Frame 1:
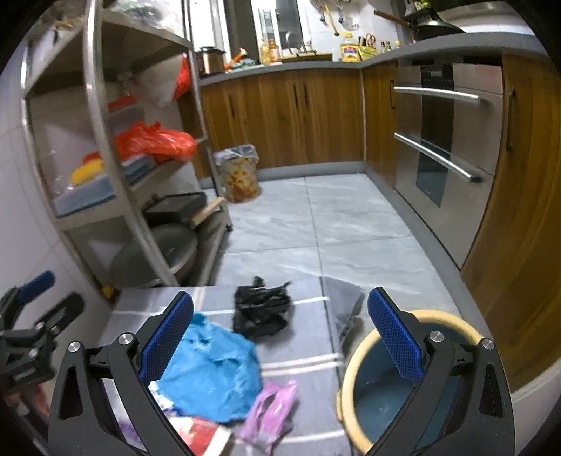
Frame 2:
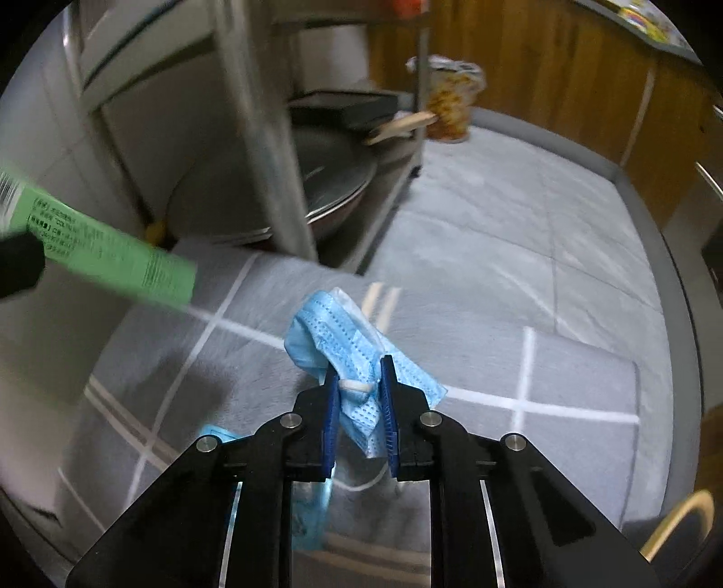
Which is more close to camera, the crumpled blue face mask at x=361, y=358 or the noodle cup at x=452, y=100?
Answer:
the crumpled blue face mask
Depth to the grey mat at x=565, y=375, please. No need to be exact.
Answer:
approx. 17 cm
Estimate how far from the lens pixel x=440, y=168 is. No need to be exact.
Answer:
approx. 75 cm
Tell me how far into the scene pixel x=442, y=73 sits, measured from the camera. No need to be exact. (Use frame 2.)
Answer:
approx. 63 cm
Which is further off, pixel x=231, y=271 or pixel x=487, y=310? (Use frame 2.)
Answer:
pixel x=487, y=310
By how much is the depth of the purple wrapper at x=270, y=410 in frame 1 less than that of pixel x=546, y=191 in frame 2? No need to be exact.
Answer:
51 cm
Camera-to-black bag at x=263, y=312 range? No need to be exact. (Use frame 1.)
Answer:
approx. 31 cm
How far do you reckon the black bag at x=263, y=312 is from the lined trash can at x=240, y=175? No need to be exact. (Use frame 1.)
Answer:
approx. 99 cm
